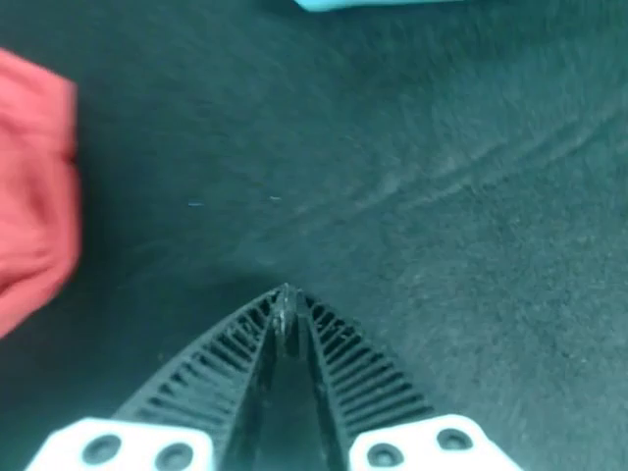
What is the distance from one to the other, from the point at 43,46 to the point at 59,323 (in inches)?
4.28

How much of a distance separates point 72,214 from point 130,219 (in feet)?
0.06

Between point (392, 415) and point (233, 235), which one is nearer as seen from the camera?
point (392, 415)

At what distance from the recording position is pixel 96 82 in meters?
0.17

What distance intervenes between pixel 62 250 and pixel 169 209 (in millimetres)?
36

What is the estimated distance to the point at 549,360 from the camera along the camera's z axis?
0.431 feet

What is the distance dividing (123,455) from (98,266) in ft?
0.32

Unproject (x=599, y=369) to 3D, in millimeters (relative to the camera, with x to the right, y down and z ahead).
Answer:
(84, 41, 129)

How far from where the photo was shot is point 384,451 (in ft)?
0.25

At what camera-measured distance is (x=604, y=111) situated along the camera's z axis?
144mm

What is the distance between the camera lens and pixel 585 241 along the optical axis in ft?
0.45

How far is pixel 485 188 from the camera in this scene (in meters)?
0.14

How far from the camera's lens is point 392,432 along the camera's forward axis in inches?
3.03

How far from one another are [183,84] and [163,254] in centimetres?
6.3

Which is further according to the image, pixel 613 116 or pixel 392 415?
pixel 613 116

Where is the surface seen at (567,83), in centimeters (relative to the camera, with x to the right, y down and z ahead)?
(8.5, -4.8, 14.7)

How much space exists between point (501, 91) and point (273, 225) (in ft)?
0.29

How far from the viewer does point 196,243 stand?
0.15 meters

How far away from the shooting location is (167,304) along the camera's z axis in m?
0.15

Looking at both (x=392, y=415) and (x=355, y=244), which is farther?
(x=355, y=244)

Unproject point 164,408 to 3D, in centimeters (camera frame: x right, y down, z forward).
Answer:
(-2.7, 3.4, 8.4)
